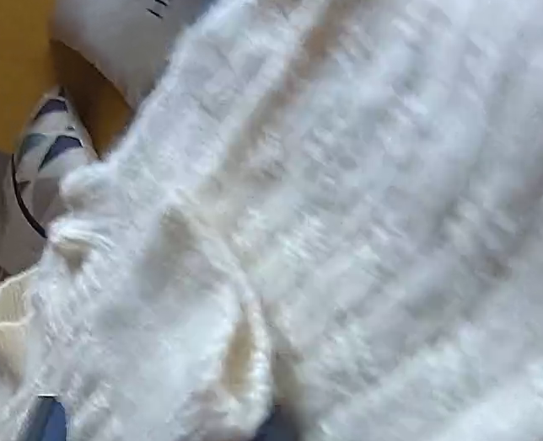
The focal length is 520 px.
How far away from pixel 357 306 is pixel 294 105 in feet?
0.188

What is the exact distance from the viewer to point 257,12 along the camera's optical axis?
158 millimetres

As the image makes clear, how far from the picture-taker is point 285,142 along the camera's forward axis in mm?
135

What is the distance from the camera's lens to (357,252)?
0.355 feet

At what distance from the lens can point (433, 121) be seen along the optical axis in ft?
0.317

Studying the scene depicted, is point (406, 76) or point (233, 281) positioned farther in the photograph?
point (233, 281)

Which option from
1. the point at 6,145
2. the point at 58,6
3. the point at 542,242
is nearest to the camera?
the point at 542,242

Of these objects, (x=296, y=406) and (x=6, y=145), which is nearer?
(x=296, y=406)

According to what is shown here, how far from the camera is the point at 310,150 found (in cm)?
12.8

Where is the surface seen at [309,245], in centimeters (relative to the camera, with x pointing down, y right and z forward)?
(0.6, 0.9, 12.0)

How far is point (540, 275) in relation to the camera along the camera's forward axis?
7.5cm

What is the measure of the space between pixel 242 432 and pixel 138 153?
12.4cm

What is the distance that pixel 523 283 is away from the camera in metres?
0.078

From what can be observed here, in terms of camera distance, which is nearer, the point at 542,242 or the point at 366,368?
the point at 542,242

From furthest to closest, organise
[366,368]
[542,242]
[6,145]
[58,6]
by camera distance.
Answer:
[6,145]
[58,6]
[366,368]
[542,242]

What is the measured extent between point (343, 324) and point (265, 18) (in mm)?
99

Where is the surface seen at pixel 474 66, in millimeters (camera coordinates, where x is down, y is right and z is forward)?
(-29, 40, 91)

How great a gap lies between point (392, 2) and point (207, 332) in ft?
0.300

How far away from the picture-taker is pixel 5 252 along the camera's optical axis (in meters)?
0.724

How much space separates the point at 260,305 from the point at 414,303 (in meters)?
0.043

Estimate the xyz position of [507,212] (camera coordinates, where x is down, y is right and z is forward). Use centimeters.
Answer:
(-0.2, 4.1, 8.3)

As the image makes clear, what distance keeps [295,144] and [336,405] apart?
0.214 ft

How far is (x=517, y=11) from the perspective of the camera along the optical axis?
8.0cm
